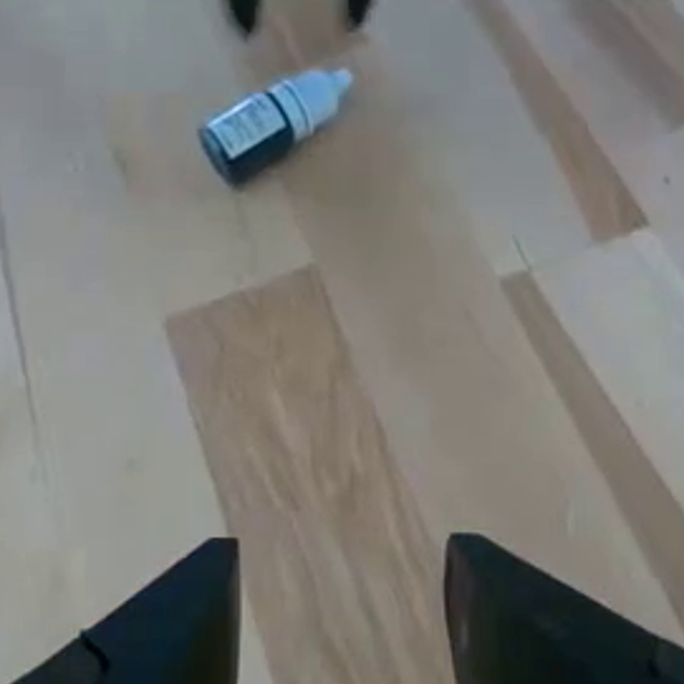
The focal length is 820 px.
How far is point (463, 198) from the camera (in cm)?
23.4
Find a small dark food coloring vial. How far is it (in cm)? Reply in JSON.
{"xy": [253, 135], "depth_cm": 23.7}
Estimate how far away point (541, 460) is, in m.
0.200
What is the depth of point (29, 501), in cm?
22.1
